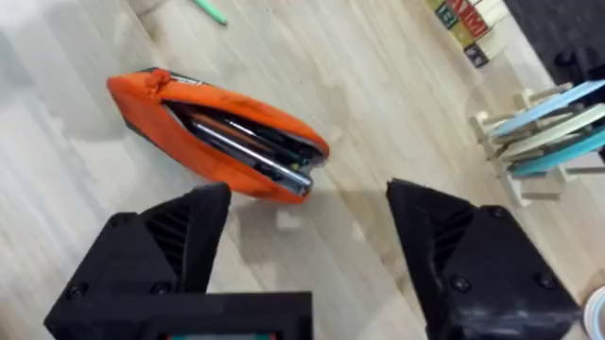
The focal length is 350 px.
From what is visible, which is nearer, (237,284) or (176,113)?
(176,113)

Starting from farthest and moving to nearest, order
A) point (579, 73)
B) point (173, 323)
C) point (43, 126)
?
point (579, 73) → point (43, 126) → point (173, 323)

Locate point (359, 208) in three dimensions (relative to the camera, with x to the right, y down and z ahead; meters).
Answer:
(0.063, 0.052, 0.415)

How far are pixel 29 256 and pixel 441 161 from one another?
0.488 meters

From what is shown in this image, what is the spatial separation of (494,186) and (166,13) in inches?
17.71

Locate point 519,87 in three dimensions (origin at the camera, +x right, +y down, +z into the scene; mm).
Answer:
(270, -99, 439)

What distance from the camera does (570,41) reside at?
1.329 m

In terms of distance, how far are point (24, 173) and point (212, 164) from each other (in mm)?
235

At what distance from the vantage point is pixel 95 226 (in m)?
0.391

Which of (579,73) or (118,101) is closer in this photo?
(118,101)

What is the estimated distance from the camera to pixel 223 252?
1.314 feet

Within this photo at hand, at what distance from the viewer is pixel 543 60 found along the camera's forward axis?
51.18 inches

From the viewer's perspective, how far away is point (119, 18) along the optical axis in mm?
403

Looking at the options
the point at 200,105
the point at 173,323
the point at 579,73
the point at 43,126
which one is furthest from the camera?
the point at 579,73

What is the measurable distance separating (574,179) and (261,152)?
0.395 meters

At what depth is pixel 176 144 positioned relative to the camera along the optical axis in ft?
1.105

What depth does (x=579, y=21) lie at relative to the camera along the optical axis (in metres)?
1.344

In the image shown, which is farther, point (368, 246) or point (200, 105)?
point (368, 246)

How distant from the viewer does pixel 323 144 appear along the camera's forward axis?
1.131ft

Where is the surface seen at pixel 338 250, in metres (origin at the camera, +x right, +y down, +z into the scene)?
(0.038, 0.102, 0.411)

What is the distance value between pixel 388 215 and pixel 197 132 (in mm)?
240

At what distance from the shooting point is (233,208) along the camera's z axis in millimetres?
403
